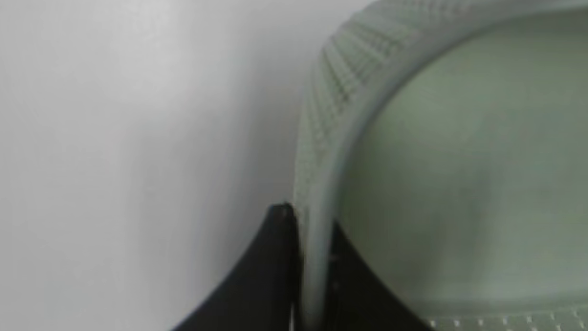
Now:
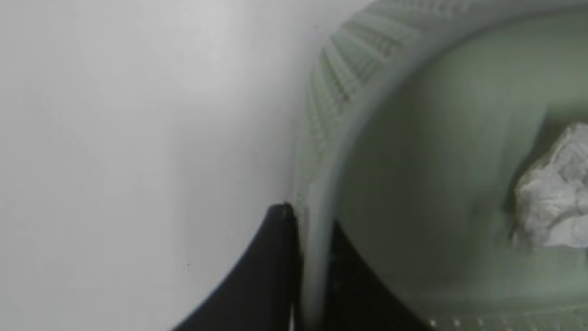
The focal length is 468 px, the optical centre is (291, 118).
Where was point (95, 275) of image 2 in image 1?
[10, 266]
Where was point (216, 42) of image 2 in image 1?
[139, 31]
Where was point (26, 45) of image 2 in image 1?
out of view
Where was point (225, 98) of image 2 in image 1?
[148, 86]
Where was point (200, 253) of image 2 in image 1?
[121, 241]
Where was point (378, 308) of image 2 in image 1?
on the gripper
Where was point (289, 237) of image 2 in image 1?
on the gripper
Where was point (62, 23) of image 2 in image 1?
out of view
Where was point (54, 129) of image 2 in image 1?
out of view
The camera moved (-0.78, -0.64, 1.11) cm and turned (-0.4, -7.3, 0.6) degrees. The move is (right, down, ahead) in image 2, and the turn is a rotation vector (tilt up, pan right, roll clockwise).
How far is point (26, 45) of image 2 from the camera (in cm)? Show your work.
Match in image 1: out of view, so can't triangulate
Depth ≈ 20.8 cm
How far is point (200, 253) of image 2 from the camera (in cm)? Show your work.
Match in image 1: (121, 241)
Lens distortion: small
Corrected for the turn = (121, 241) rotated by (0.4, 7.3, -0.6) degrees = (187, 234)
Disparity in y = 234 - 253 = -19 px
Pixels from centre = 234 - 118 = 116 px
Depth = (focal length · move down - pixels from centre · move ahead) / disparity = (468 · (-0.64) - 116 · 1.11) / (-19) = (-299.52 - 128.76) / (-19) = -428.28 / (-19) = 22.5 cm
